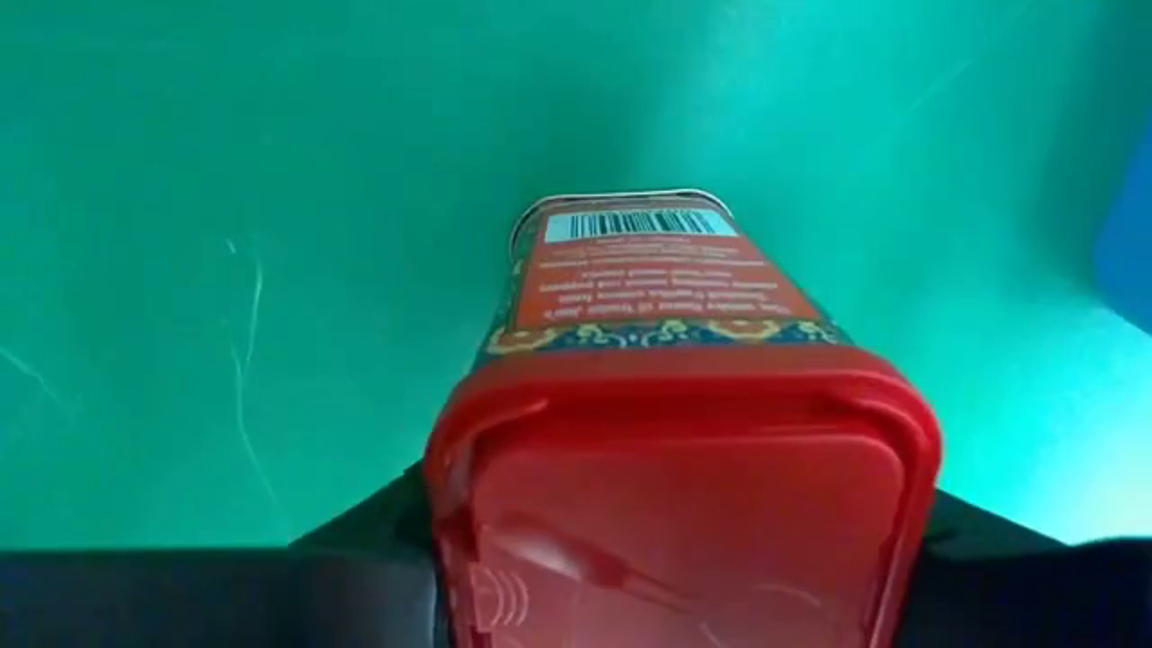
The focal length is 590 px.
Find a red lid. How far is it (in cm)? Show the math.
Pixel: (681, 488)
Edge pixels: (432, 496), (931, 496)
Span in the image = 931 − 432 = 499 px
Real span ≈ 4.8 cm
Depth = focal length × real span / span in the image = 590 × 4.8 / 499 = 5.7 cm
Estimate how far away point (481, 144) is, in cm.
11.5
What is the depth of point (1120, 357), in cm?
14.5
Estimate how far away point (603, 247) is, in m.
0.086
